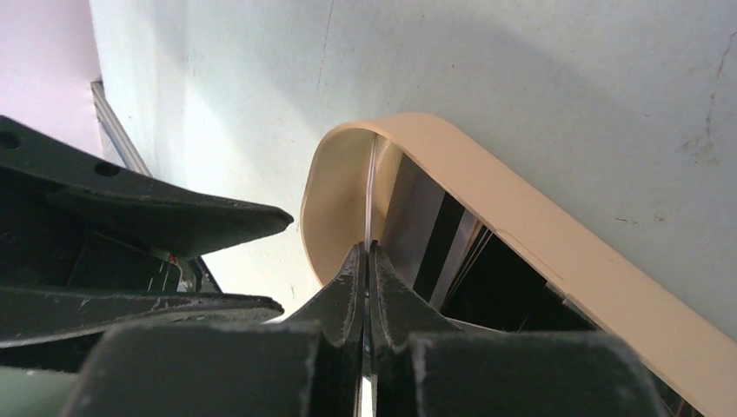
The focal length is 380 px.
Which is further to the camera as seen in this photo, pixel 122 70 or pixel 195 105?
pixel 122 70

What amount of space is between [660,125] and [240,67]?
0.255 meters

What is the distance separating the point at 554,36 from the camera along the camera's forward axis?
12.3 cm

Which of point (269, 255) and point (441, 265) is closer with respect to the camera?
point (441, 265)

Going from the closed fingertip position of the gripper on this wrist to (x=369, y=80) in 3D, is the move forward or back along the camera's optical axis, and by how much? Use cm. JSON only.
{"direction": "forward", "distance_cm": 3.7}

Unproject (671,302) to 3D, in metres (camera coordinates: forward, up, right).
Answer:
(0.116, -0.030, 0.094)

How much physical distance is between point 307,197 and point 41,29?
0.615 metres

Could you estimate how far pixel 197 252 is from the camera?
19.4cm

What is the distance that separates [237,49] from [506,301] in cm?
24.3

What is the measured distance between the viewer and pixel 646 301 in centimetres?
11.2

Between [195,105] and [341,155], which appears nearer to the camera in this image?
[341,155]

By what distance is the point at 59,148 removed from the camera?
15.3cm

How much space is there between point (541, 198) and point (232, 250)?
0.345 meters

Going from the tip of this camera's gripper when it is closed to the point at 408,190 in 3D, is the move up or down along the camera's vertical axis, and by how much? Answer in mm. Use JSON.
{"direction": "up", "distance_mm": 25}

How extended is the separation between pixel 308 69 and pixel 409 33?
7.8 centimetres

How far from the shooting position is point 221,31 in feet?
0.904

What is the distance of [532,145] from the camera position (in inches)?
5.48

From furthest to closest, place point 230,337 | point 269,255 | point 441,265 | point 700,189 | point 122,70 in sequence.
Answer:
point 122,70 → point 269,255 → point 441,265 → point 700,189 → point 230,337

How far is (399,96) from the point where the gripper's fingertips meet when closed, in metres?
0.076

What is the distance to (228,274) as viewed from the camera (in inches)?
17.03

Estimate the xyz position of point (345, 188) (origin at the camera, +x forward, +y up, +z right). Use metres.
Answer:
(0.181, 0.010, -0.013)

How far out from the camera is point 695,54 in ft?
0.329

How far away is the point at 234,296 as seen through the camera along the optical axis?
14.6 cm

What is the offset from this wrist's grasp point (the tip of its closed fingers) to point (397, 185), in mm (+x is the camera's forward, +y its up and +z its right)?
(21, 27, 13)

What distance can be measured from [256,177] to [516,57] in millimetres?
228

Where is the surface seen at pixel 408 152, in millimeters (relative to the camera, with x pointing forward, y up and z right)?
(124, 19, 12)

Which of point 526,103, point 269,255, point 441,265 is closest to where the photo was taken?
point 526,103
